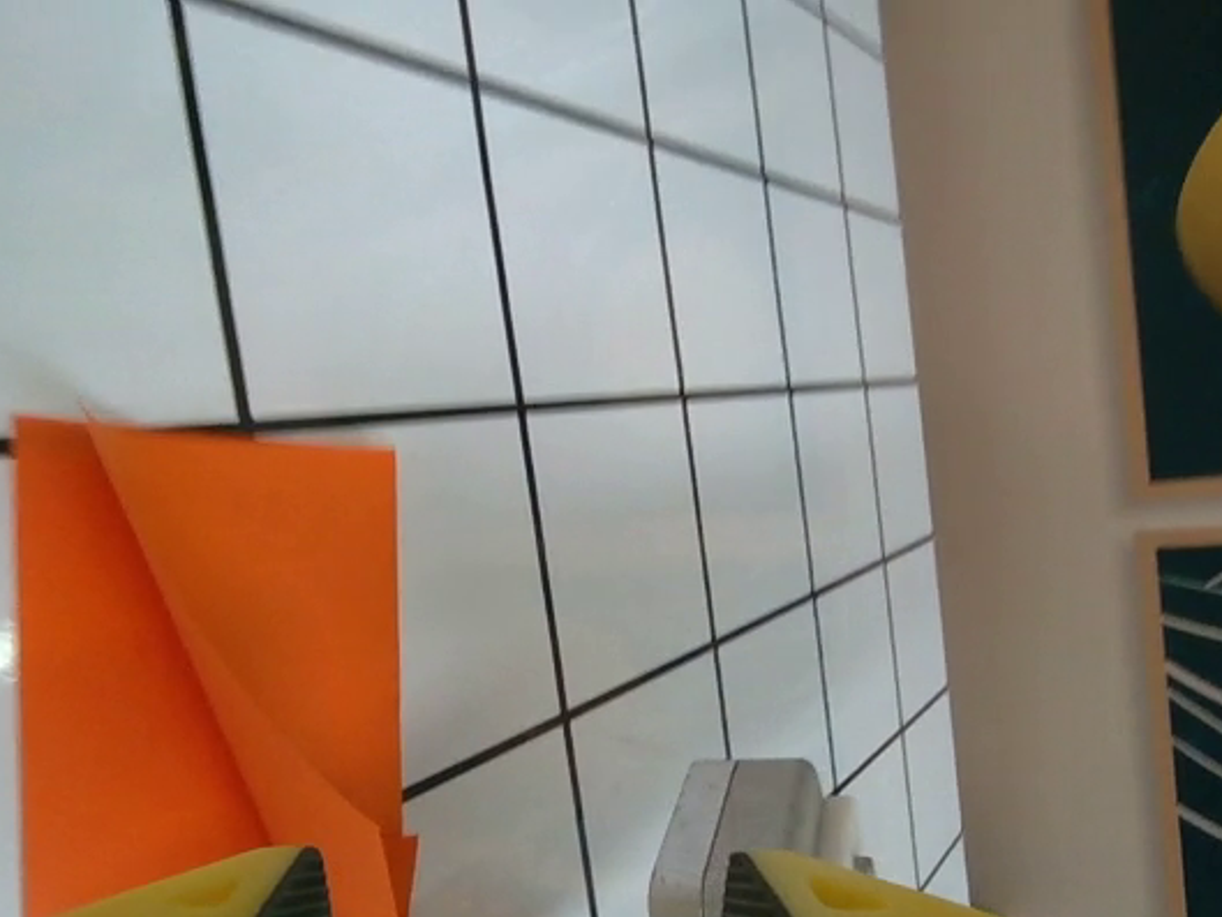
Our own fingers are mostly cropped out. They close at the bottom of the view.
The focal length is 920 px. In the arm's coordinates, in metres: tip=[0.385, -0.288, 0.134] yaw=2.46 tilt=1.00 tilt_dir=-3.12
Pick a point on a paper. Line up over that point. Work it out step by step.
Paper: pixel (206, 668)
Spot straight below the gripper: (27, 783)
Gap right in the picture ≈ 0.032 m
Gap up in the picture ≈ 0.022 m
Picture right, in the arm's axes = (cos(yaw), sin(yaw)) = (cos(2.46), sin(2.46)) = (-0.777, 0.630)
Picture up, in the arm's axes = (-sin(yaw), cos(yaw)) = (-0.630, -0.777)
Move = gap right * picture right + gap up * picture up = 0.032 * (-0.777, 0.630) + 0.022 * (-0.630, -0.777) = (-0.039, 0.003) m
Goal = tip + move = (0.385, -0.288) + (-0.039, 0.003) = (0.346, -0.285) m
Length of the move = sqrt((-0.039)^2 + 0.003^2) = 0.039 m
Lined up before the move (within 0.02 m)? 0.039 >= 0.02, so no
